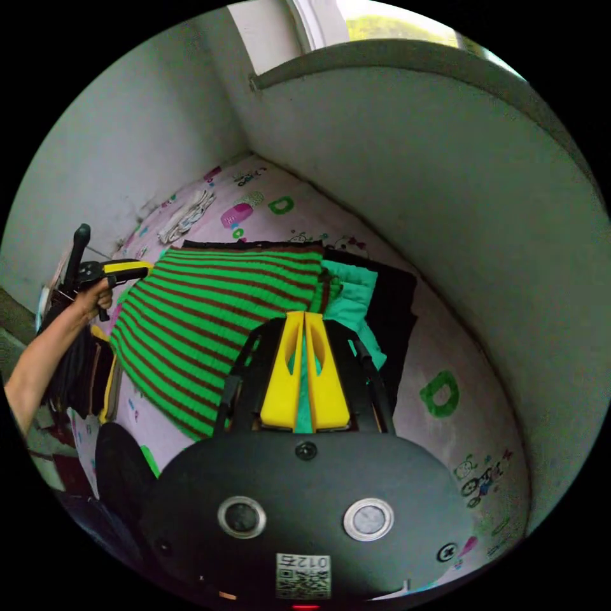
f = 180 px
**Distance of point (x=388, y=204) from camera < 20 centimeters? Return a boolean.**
False

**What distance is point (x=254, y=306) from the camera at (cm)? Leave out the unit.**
17.7

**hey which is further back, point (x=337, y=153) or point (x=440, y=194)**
point (x=337, y=153)

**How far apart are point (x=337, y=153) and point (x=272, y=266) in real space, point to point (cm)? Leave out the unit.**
36.0

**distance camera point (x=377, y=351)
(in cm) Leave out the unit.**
21.9

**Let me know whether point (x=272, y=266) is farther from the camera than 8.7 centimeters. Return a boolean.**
True

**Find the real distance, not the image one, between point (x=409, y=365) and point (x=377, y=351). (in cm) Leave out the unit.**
12.3

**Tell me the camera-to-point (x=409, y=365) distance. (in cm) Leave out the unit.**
28.5

